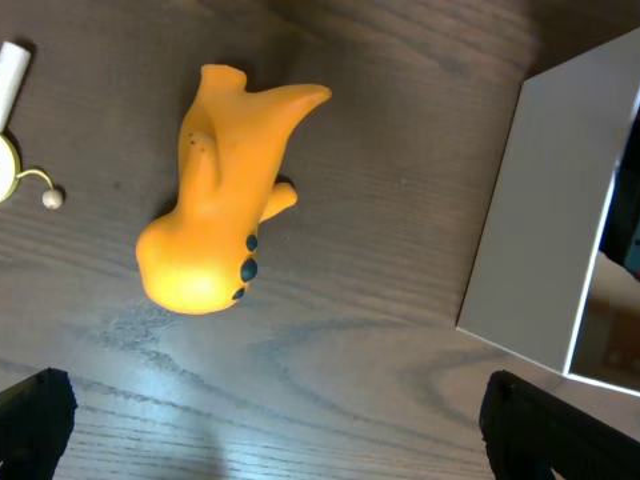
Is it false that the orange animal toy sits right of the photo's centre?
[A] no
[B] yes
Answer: [B] yes
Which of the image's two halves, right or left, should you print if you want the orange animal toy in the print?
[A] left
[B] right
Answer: [A] left
